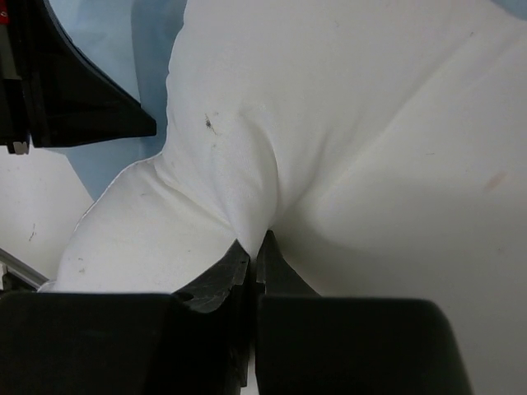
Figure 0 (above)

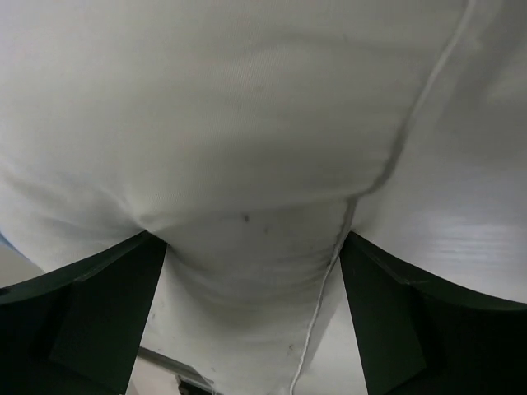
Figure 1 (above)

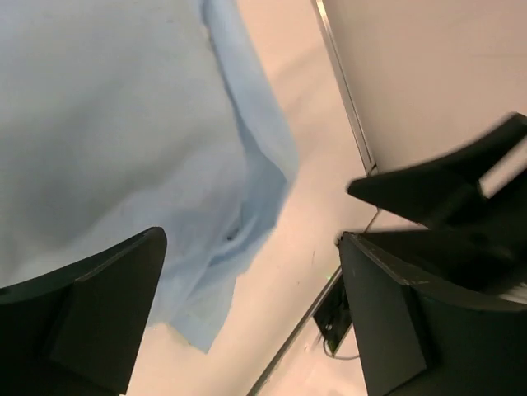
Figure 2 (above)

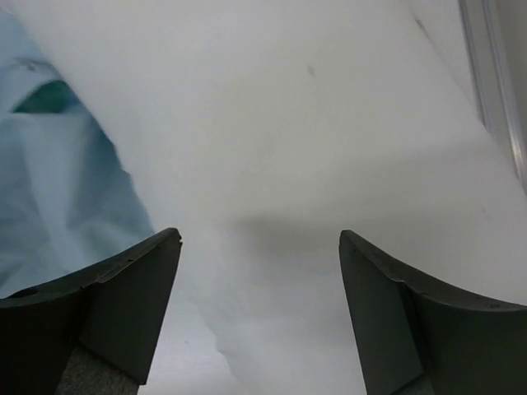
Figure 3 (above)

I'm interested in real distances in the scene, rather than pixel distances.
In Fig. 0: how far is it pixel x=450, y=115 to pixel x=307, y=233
10.2 centimeters.

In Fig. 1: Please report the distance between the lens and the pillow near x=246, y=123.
11.8 centimeters.

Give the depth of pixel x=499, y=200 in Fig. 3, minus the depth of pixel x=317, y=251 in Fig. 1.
26.3 centimeters.

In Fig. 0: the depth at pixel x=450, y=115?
16.3 centimeters.

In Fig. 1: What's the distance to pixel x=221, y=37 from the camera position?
11.1 centimeters.

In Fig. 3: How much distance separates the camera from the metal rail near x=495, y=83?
41.6 centimeters.

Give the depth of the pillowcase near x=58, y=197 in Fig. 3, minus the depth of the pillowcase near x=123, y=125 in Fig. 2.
5.1 centimeters.

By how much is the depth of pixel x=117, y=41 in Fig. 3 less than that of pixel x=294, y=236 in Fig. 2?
15.3 centimeters.

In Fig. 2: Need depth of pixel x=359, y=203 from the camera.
66.9 centimeters.

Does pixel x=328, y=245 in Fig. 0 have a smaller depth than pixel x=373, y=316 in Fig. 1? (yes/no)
No.

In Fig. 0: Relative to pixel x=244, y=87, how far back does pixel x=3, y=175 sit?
30.4 centimeters.

